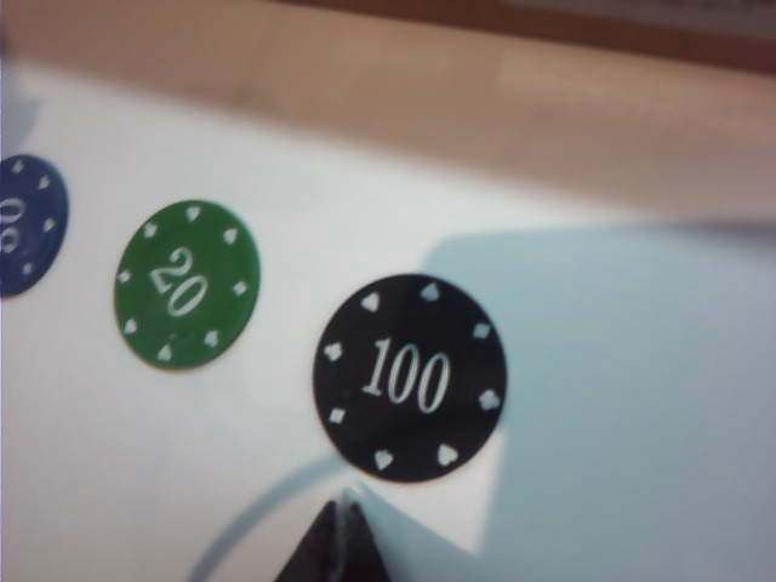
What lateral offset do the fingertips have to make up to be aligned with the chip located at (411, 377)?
right 12 millimeters

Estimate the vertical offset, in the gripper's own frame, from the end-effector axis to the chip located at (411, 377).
up 11 millimeters

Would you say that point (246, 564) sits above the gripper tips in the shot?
no

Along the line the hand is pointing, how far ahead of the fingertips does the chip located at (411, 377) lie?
approximately 20 millimeters

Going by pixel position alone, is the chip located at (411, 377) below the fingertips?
no

